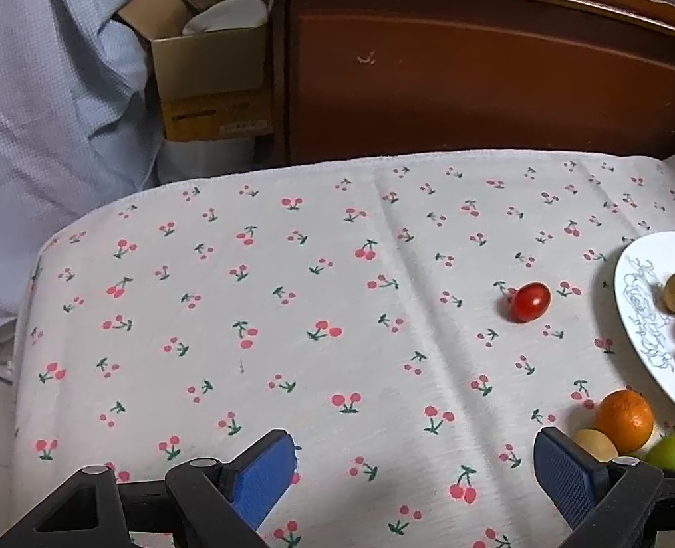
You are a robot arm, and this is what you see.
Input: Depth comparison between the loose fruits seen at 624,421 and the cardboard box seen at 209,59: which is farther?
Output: the cardboard box
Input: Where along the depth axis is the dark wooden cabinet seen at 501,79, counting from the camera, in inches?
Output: approx. 15.2 in
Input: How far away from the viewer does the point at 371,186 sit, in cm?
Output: approx. 35.3 cm
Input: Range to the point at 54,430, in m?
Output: approx. 0.211 m
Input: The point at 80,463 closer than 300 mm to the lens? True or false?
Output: true
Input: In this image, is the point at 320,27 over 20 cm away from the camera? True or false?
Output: true
